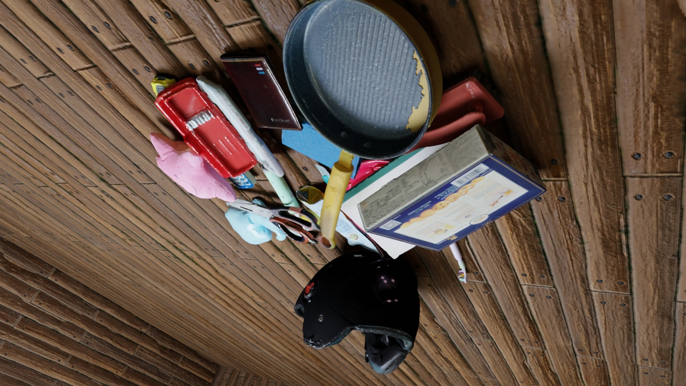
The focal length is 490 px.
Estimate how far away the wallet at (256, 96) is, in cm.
68.6
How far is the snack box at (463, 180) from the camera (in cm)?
62.8
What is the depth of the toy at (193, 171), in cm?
94.0
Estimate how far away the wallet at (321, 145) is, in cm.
73.7
